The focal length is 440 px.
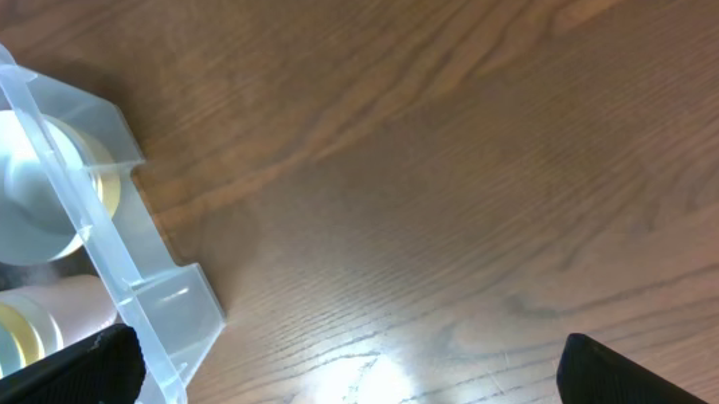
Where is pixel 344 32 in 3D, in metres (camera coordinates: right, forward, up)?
(-0.013, 0.365, 0.142)

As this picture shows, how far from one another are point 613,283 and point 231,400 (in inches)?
14.00

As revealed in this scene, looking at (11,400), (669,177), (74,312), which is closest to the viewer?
(11,400)

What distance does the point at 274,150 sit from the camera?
0.38m

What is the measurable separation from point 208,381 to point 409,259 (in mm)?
221

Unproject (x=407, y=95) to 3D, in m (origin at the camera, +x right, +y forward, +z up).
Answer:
(0.040, 0.367, 0.089)

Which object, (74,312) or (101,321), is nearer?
(74,312)

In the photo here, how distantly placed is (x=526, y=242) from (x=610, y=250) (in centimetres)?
6.9

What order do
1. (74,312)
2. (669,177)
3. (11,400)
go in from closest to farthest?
(11,400) → (74,312) → (669,177)

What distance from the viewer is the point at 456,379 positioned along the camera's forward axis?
38.8 cm

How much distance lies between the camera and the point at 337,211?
14.95 inches

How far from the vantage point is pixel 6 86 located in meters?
0.25

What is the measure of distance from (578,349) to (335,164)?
0.30 meters

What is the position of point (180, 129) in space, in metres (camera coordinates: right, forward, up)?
(-0.159, 0.381, 0.064)

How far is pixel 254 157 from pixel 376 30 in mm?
149

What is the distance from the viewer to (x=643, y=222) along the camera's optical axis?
1.198ft

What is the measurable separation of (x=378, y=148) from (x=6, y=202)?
0.32 meters

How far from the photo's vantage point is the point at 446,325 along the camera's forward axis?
38.4 cm

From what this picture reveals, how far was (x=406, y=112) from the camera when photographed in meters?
0.37

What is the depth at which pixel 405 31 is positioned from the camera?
362 mm

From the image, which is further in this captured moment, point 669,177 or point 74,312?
point 669,177

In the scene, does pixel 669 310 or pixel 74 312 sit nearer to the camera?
pixel 74 312

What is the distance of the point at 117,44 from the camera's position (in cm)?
37.8
